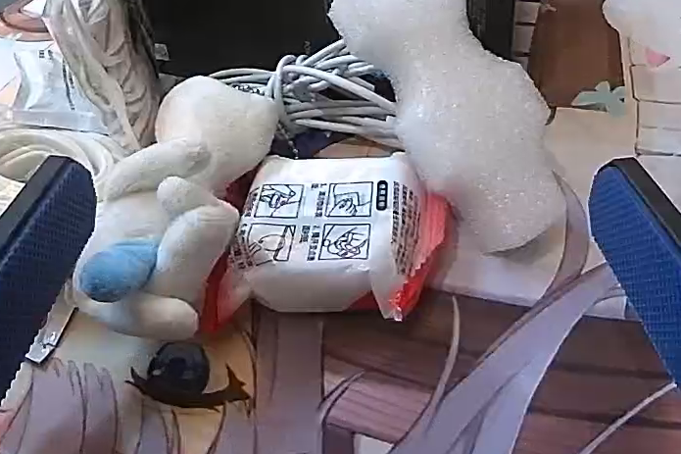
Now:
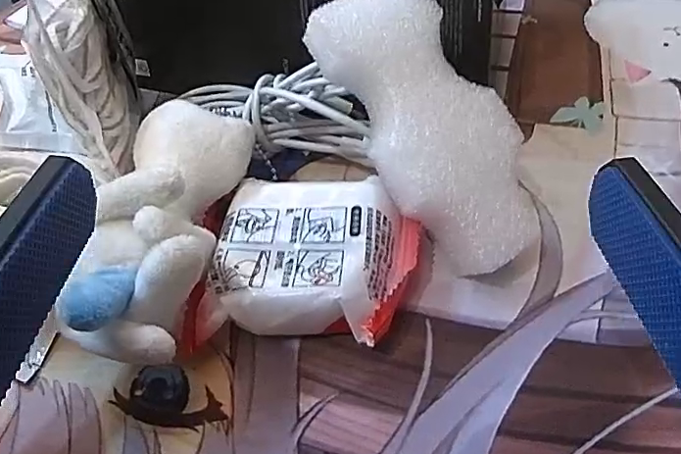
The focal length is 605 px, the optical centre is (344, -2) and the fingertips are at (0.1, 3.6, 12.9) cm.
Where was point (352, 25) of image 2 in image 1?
out of view
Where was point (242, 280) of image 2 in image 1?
[266, 255]
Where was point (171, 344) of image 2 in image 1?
[194, 318]
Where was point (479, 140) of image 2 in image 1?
[506, 114]
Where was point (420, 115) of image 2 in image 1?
[448, 87]
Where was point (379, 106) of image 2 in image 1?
[406, 78]
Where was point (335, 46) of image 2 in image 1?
[362, 18]
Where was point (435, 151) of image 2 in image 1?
[463, 123]
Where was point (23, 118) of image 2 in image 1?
[40, 98]
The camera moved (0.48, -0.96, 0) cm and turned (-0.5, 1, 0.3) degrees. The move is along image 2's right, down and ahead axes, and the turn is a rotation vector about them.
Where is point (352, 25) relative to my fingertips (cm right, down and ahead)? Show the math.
Match in image 1: out of view, so can't triangulate
Depth ~ 17.9 cm
Right of the camera = (x - centre x) * depth / focal length = (352 - 344) * 17.9 / 605 = 0.2 cm
Down from the camera = (y - centre y) * depth / focal length = (25 - (-2)) * 17.9 / 605 = 0.8 cm
Offset = (right, down, depth) - fingertips = (0.2, 0.8, 17.9) - (0.1, 3.6, 12.9) = (0.1, -2.8, 5.0) cm
Would the fingertips close on that exact spot? no
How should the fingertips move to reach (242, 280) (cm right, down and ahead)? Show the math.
Match in image 1: (266, 255)
Lens distortion: too large to triangulate
Depth ~ 14.8 cm
Right of the camera ~ -2.7 cm
Down from the camera ~ 7.6 cm
Offset = (right, down, depth) - fingertips = (-2.7, 7.6, 14.8) - (0.1, 3.6, 12.9) = (-2.8, 4.0, 1.9) cm
Would the fingertips close on that exact spot? no
